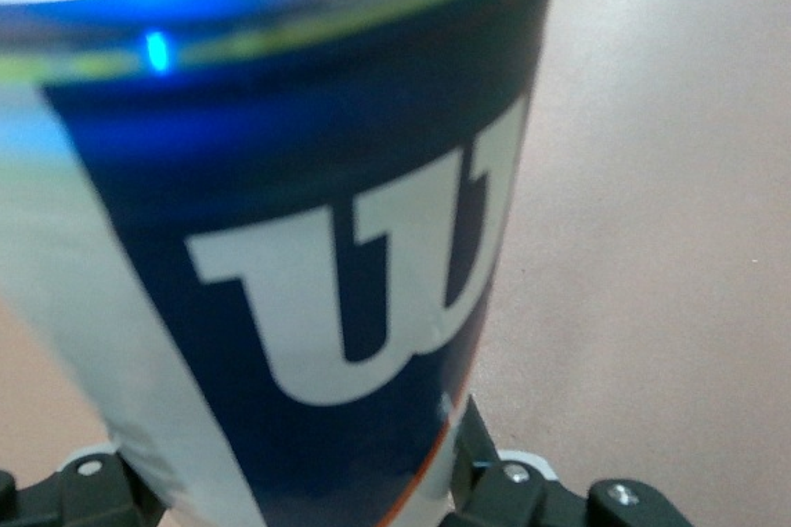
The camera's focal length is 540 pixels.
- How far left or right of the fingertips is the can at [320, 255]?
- right by 7 millimetres
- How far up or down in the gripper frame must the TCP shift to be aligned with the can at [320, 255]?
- up by 69 millimetres
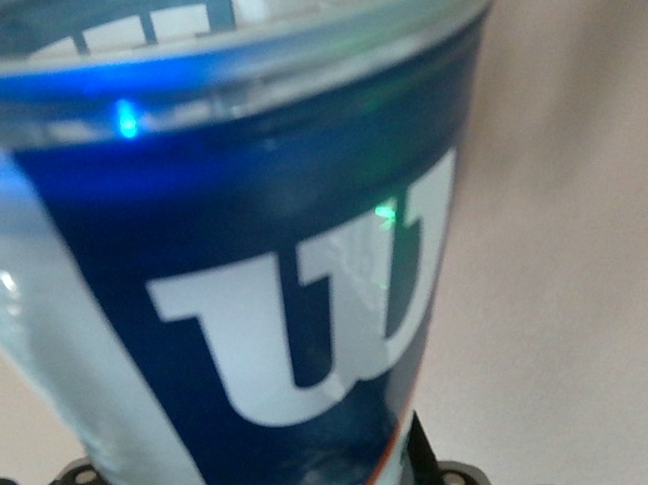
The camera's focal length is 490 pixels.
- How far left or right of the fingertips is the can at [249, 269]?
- left by 5 millimetres
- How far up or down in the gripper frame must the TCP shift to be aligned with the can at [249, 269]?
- up by 65 millimetres
